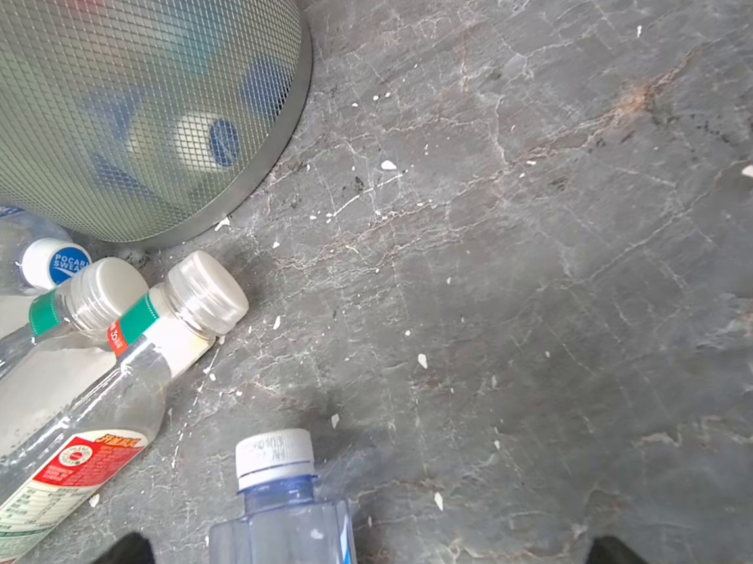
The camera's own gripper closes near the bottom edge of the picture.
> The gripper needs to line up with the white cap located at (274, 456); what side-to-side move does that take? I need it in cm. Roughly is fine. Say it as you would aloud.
four centimetres left
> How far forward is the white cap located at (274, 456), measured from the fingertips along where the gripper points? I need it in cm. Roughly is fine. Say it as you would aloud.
seven centimetres
